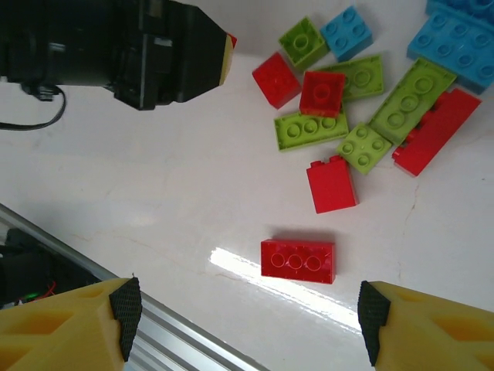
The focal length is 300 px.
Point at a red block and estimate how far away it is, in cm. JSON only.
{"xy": [455, 106], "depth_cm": 20.8}
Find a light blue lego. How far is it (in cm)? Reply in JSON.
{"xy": [347, 35], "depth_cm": 25.1}
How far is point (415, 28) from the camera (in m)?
0.246
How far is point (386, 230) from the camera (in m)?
0.253
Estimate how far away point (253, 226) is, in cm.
30.5
